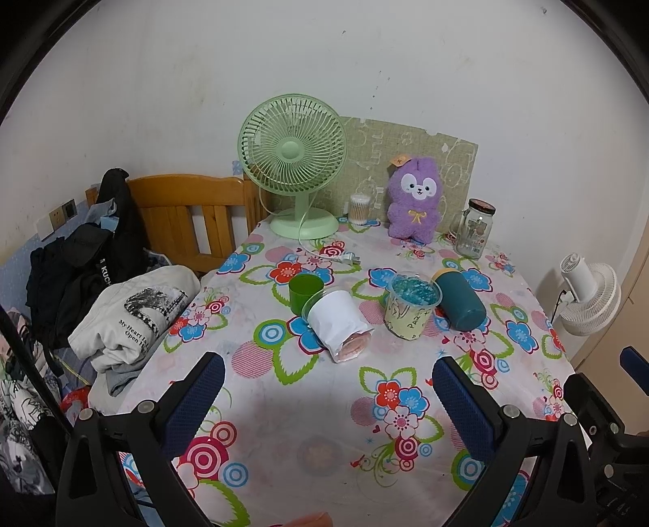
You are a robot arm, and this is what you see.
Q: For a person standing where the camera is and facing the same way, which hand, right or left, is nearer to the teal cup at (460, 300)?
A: Right
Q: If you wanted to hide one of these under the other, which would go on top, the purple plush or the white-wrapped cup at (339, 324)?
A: The purple plush
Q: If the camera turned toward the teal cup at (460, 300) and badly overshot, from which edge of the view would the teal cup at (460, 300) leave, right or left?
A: Left
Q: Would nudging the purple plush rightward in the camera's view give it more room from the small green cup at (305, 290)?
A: Yes
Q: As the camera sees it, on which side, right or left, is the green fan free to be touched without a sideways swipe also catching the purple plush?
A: Left
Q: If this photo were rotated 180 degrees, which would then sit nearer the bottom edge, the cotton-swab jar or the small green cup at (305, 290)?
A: The cotton-swab jar
